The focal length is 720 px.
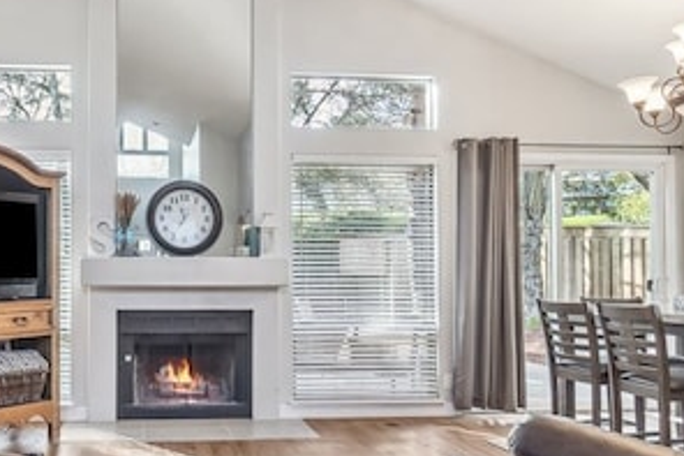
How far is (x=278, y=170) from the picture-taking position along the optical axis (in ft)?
18.5

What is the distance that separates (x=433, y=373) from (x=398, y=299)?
2.14ft

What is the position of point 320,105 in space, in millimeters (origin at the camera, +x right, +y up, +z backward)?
(-207, 975, -5875)

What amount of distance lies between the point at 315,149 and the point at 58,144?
1999mm

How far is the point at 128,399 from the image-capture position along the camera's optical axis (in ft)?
16.8

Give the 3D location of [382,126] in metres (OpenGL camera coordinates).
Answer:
(0.28, 0.81, -6.01)

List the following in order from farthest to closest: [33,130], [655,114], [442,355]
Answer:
[442,355], [33,130], [655,114]

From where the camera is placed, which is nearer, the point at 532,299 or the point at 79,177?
the point at 79,177

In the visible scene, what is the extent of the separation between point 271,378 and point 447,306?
154 centimetres

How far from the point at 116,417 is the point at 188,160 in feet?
6.58

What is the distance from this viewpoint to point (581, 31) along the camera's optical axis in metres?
5.79

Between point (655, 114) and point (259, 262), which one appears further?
point (259, 262)

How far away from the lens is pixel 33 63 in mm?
5114

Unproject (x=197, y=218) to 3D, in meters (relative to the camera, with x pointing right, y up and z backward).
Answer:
(-1.10, 0.07, -5.36)

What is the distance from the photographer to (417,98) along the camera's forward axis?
20.2 ft

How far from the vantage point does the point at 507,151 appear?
237 inches

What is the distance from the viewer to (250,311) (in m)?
5.42

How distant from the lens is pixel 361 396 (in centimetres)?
580

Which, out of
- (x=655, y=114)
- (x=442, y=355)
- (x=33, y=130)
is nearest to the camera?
(x=655, y=114)

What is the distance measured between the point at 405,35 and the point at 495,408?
3.03m

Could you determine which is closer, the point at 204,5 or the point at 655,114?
the point at 655,114

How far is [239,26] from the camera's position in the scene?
223 inches

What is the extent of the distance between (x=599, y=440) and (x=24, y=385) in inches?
135
